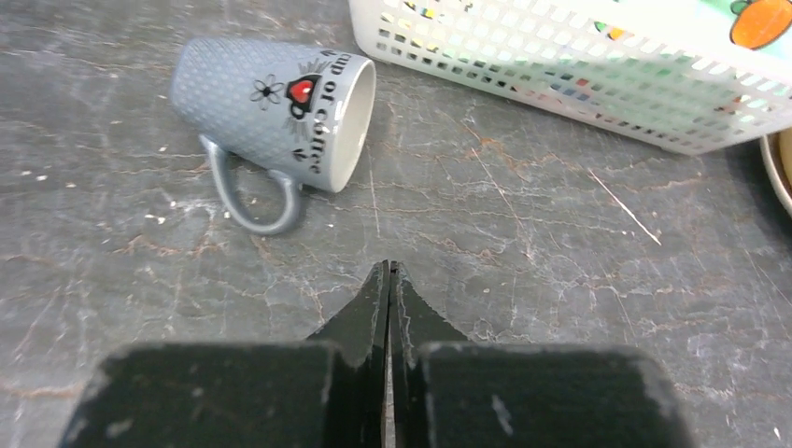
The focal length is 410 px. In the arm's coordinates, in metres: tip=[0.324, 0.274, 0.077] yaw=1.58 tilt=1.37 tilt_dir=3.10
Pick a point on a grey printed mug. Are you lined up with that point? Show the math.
Grey printed mug: pixel (273, 98)
Where the gripper would land, going straight down: (362, 316)
Gap right in the picture: about -0.052 m
Gap up in the picture: about 0.077 m
Picture right, in the arm's axes = (cos(yaw), sin(yaw)) = (cos(1.58), sin(1.58)) = (-0.009, 1.000)
Picture up, in the arm's axes = (-sin(yaw), cos(yaw)) = (-1.000, -0.009)
Move = gap right * picture right + gap up * picture up = -0.052 * (-0.009, 1.000) + 0.077 * (-1.000, -0.009) = (-0.077, -0.053) m
Goal = tip + move = (0.324, 0.274) + (-0.077, -0.053) = (0.247, 0.221) m
Distance to move = sqrt((-0.077)^2 + (-0.053)^2) = 0.093 m
Lined up (within 0.02 m)? 0.093 >= 0.02, so no
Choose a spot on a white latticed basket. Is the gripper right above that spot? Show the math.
White latticed basket: pixel (664, 84)
Where the gripper would land, going straight down: (362, 316)
Gap right in the picture: about 0.163 m
Gap up in the picture: about 0.128 m
Picture right, in the arm's axes = (cos(yaw), sin(yaw)) = (cos(1.58), sin(1.58)) = (-0.009, 1.000)
Picture up, in the arm's axes = (-sin(yaw), cos(yaw)) = (-1.000, -0.009)
Move = gap right * picture right + gap up * picture up = 0.163 * (-0.009, 1.000) + 0.128 * (-1.000, -0.009) = (-0.129, 0.162) m
Goal = tip + move = (0.324, 0.274) + (-0.129, 0.162) = (0.195, 0.436) m
Distance to move = sqrt((-0.129)^2 + 0.162^2) = 0.207 m
Lined up (within 0.02 m)? 0.207 >= 0.02, so no
